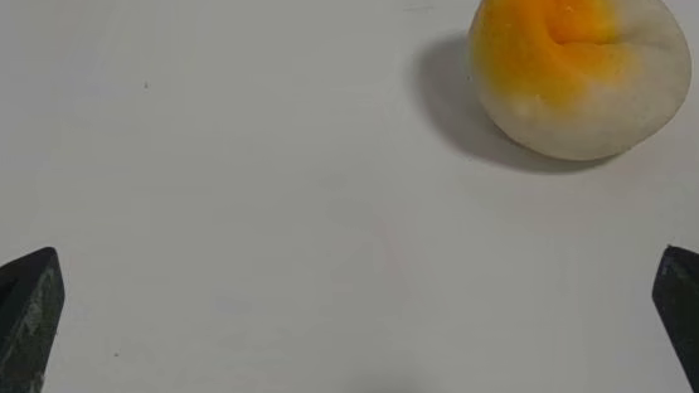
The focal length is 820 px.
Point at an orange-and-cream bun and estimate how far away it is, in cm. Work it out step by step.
Pixel: (577, 56)
Edges: (473, 22), (683, 103)
Size in pixels = sqrt((683 - 473)**2 + (103 - 22)**2) = 225 px
Physical size ~ 6.3 cm
Depth = focal length * physical size / size in pixels = 820 * 6.3 / 225 = 23.0 cm
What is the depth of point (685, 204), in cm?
23.2
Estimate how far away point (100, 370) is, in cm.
20.4
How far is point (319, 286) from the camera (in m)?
0.218
